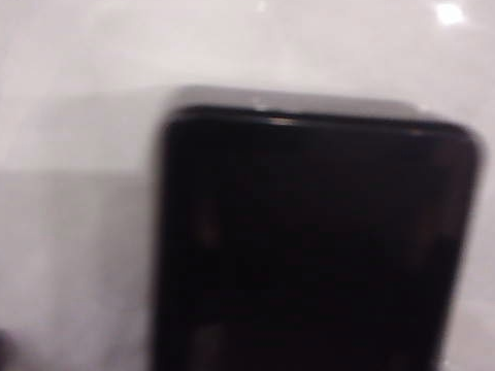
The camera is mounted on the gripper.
Input: The smartphone at (314, 268) doesn't move. Which direction in the frame, up or down, does the whiteboard at (62, 51) have to travel to reach it? Return JSON.
Output: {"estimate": "down"}
Input: Is the whiteboard at (62, 51) currently to the left of your hand? Return JSON.
Output: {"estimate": true}
Input: If the robot picked up the whiteboard at (62, 51), which horizontal direction would it need to carry it to reach the smartphone at (314, 268)? Return JSON.
Output: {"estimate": "right"}
